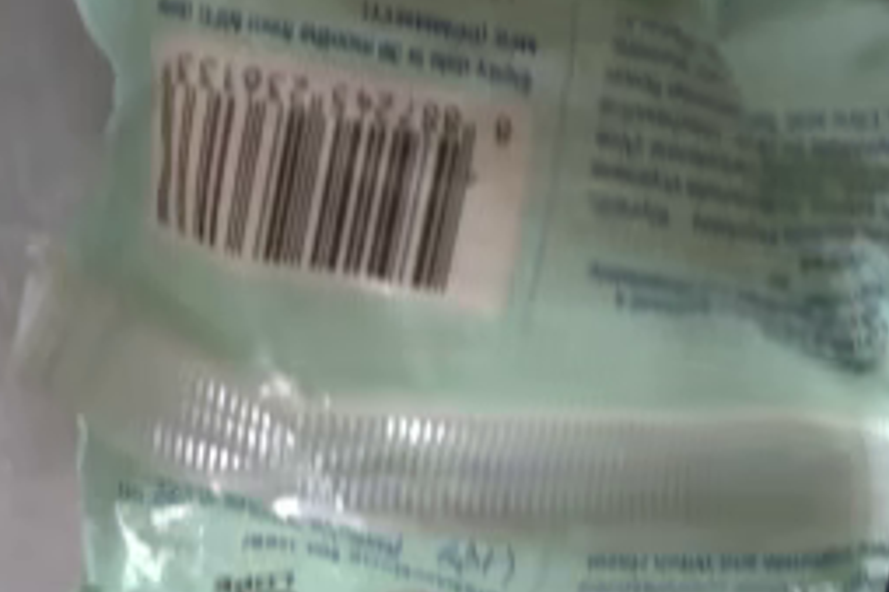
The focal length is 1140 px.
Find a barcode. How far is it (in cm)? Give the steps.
Location: (337, 173)
Opposite edges: (156, 140), (515, 203)
Span in the image = √((515 - 156)² + (203 - 140)²) = 364 px
Actual span ≈ 2.7 cm
Depth = focal length · actual span / span in the image = 1140 · 2.7 / 364 = 8.5 cm
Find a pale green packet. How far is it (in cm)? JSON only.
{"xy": [638, 288], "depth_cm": 8.8}
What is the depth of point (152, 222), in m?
0.09
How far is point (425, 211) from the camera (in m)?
0.09
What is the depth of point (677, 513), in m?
0.09
